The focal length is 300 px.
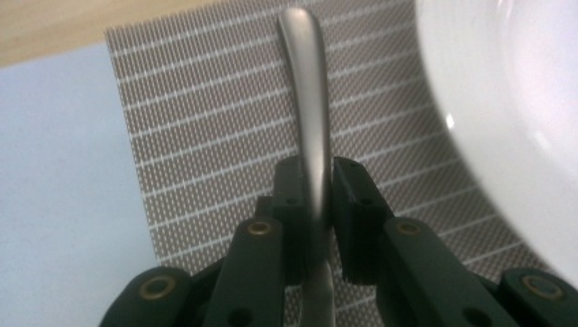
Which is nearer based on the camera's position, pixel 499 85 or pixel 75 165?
pixel 499 85

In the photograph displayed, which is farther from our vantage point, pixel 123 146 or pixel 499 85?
pixel 123 146

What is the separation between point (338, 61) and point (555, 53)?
0.289 ft

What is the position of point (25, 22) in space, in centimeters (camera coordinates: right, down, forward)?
(-12.5, -6.7, 14.0)

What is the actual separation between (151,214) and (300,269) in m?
0.068

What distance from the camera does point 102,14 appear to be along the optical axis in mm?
134

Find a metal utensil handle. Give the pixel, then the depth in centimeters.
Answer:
(310, 102), 10.5 centimeters

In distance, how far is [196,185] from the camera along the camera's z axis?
0.117 metres

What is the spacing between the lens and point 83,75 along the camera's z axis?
125mm

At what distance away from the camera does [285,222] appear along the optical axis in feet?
0.249

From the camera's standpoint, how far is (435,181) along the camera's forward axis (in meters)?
0.118

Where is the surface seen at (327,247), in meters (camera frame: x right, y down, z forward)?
(0.012, 0.025, 0.090)

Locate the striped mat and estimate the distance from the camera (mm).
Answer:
(206, 136), 121 mm

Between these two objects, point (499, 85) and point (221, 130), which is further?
point (221, 130)

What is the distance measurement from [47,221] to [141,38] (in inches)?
3.31

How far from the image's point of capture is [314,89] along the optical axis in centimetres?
10.6

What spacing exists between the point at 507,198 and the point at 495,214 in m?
0.037

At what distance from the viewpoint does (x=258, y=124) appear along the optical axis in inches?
4.79

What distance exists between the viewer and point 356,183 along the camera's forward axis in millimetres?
82
